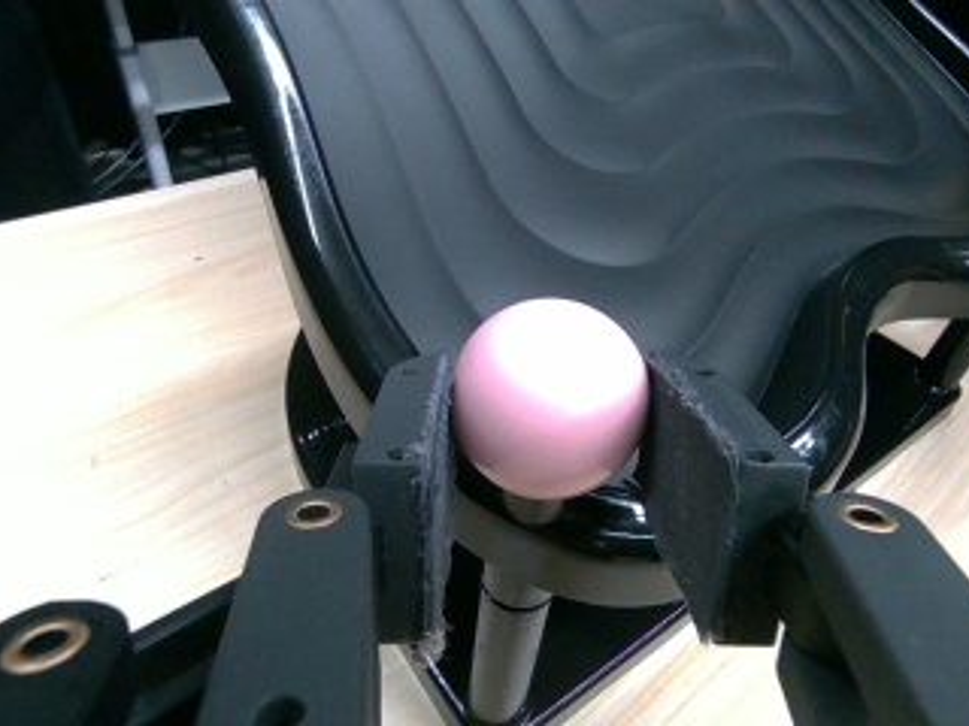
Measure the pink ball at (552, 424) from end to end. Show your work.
Real span ≈ 2.7 cm
Opposite edges: (552, 300), (552, 500)
Span in the image = 500 − 300 = 200 px
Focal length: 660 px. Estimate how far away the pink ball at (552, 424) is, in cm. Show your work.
Distance = focal length × real span ÷ span in the image = 660 × 2.7 ÷ 200 = 8.9 cm
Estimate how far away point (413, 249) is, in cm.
14.2
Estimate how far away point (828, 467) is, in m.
0.12
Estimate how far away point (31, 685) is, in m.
0.05
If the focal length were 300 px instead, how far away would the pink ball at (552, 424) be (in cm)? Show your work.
Distance = focal length × real span ÷ span in the image = 300 × 2.7 ÷ 200 = 4.0 cm
